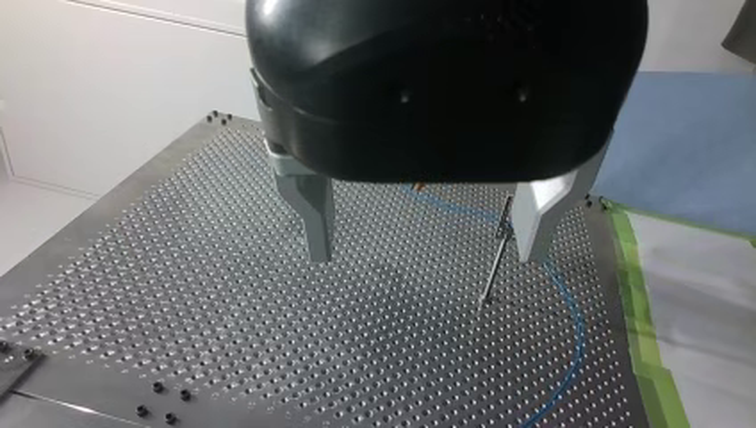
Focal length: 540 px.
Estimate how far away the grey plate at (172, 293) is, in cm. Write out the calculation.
Real span: about 72.8 cm
Opposite edges: (9, 272), (546, 272)
Span in the image = 546 - 9 = 537 px
Distance = focal length * real span / span in the image = 540 * 72.8 / 537 = 73.2 cm
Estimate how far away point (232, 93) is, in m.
1.62
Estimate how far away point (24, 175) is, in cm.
197.4
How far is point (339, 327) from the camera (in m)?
0.68
